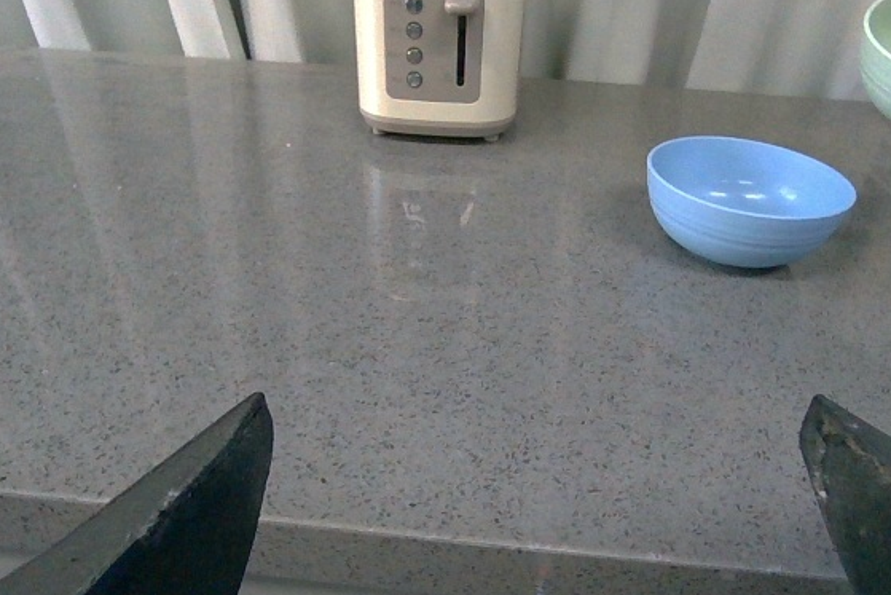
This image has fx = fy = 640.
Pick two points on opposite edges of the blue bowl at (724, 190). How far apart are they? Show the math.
Real size: about 11.7 cm
Edge pixels: (649, 187), (842, 220)
Apparent size = sqrt((842 - 649)^2 + (220 - 187)^2) = 196 px
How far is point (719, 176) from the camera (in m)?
0.48
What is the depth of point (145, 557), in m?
0.07
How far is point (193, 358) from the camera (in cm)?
33.1
